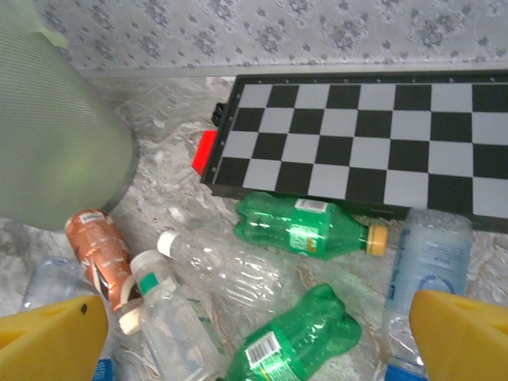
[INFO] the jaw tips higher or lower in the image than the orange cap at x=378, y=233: lower
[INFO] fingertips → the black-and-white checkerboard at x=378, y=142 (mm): 303
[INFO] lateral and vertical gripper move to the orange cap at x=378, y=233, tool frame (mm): 120 right / 95 down
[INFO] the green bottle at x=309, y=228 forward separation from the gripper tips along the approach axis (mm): 194
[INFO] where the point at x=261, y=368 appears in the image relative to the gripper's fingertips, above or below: below
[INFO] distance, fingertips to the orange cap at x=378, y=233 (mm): 241
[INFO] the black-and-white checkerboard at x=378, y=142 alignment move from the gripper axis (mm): 139 right / 27 down
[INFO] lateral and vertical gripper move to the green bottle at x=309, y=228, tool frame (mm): 54 right / 93 down
